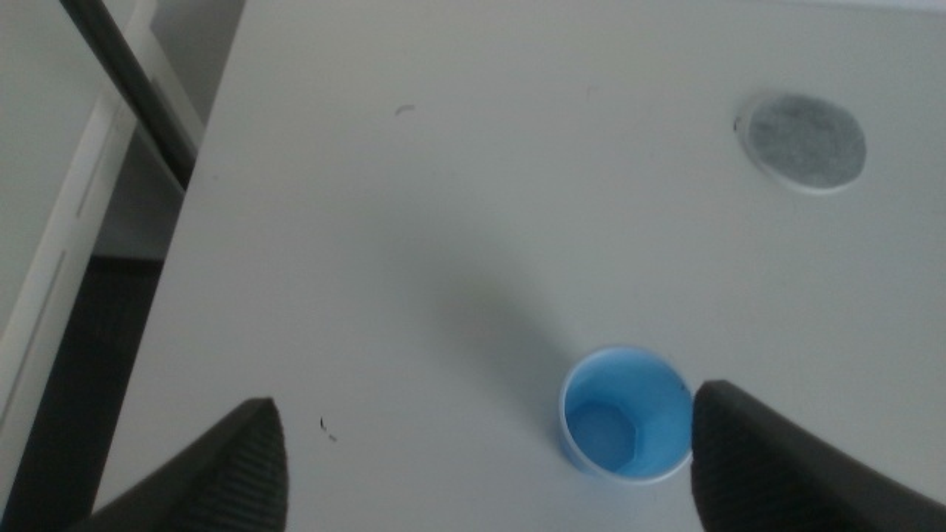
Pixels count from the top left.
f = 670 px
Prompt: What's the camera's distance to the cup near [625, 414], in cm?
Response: Maybe 40.5 centimeters.

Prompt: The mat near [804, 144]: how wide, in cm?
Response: That'd be about 9.1 centimeters.

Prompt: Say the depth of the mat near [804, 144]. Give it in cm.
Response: Approximately 50.2 centimeters.

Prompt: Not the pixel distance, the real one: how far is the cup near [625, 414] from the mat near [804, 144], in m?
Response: 0.257 meters

